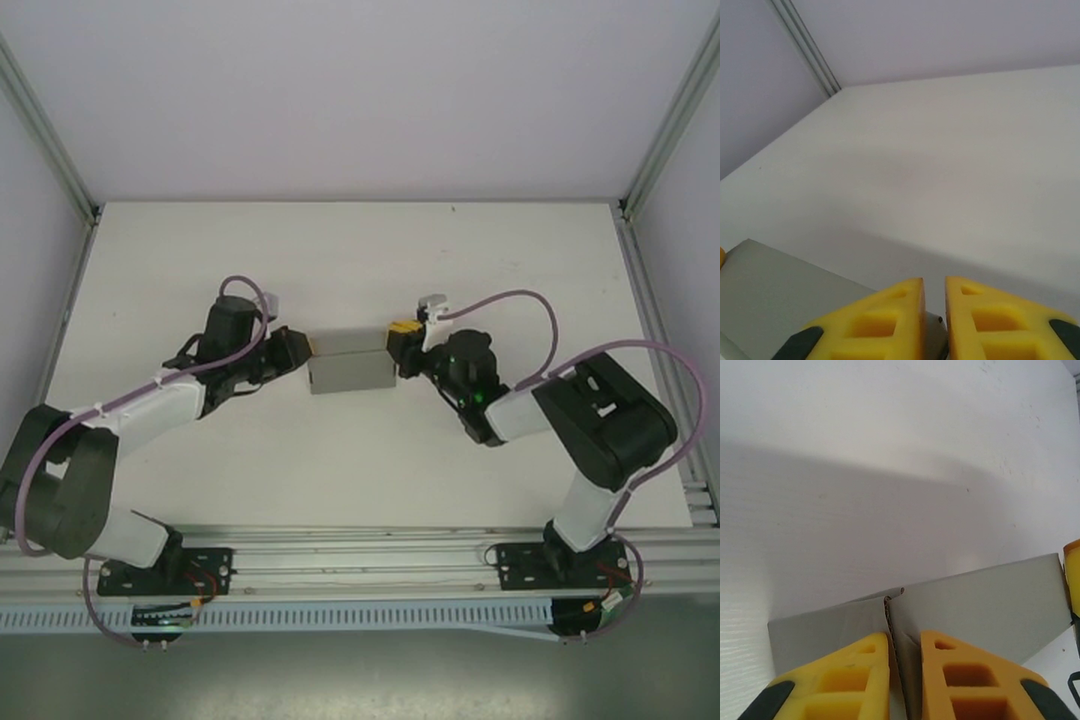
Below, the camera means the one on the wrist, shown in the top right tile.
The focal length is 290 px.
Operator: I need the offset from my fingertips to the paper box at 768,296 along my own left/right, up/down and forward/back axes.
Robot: 7.2 cm left / 3.1 cm down / 2.5 cm forward.
